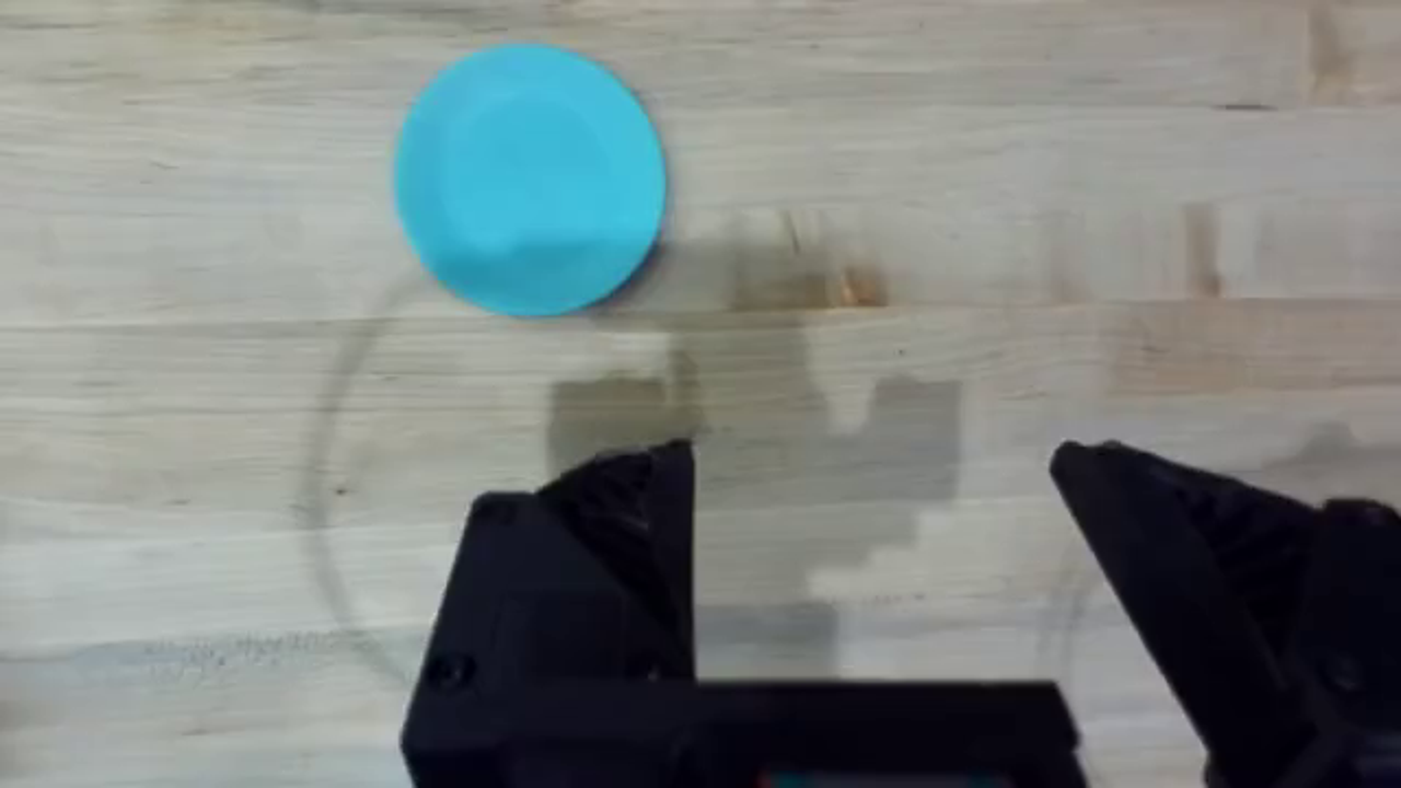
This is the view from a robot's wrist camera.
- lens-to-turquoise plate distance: 13.6 in
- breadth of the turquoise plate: 4.6 in
